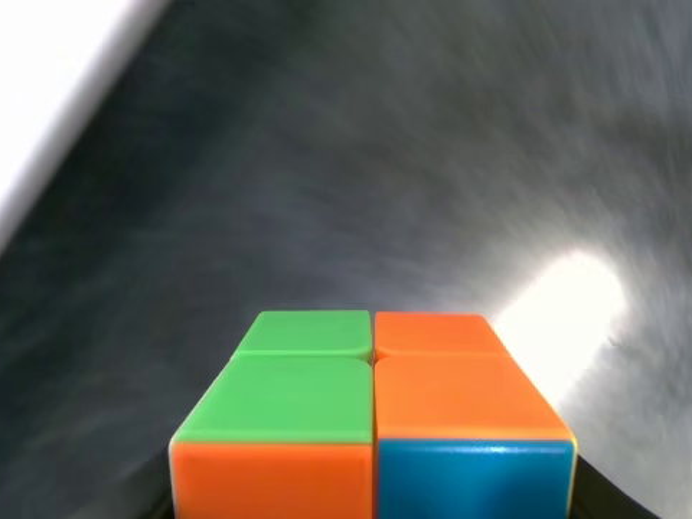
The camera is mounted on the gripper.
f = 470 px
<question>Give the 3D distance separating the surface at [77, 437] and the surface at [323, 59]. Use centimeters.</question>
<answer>Estimated: 26.7 cm.</answer>
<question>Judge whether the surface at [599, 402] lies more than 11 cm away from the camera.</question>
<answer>Yes.</answer>
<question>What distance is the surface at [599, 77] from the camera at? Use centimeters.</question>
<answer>24.0 cm from the camera.</answer>
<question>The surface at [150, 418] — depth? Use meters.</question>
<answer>It's 0.288 m away.</answer>
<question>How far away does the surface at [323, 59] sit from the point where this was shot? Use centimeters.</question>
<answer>Looks like 25.9 cm.</answer>
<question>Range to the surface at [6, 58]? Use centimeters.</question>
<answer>18.4 cm from the camera.</answer>
